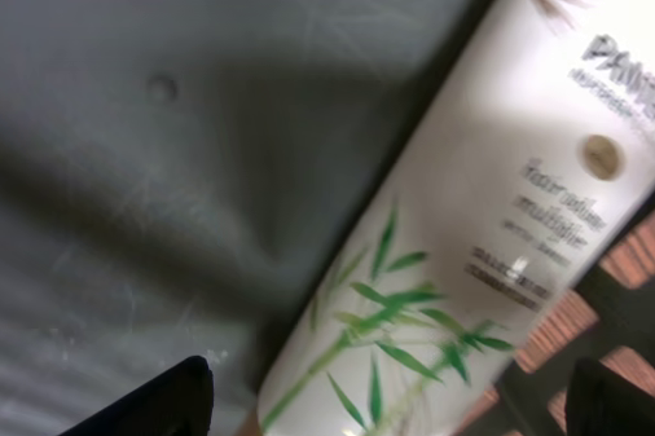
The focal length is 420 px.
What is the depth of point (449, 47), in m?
0.105
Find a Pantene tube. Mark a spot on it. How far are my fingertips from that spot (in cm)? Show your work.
Where the fingertips would meet: pixel (377, 380), depth ≈ 9.5 cm
Pantene tube: pixel (589, 83), depth ≈ 8.6 cm
Forward = object depth − fingertip depth = 8.6 − 9.5 = -0.9 cm
Right of the fingertips ≈ 4.4 cm
Down from the fingertips ≈ -6.4 cm
Total distance = √(forward² + right² + down²) = √((-0.9)² + 4.4² + (-6.4)²) = 7.8 cm
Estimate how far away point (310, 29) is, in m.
0.099
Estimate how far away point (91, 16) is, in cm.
9.1
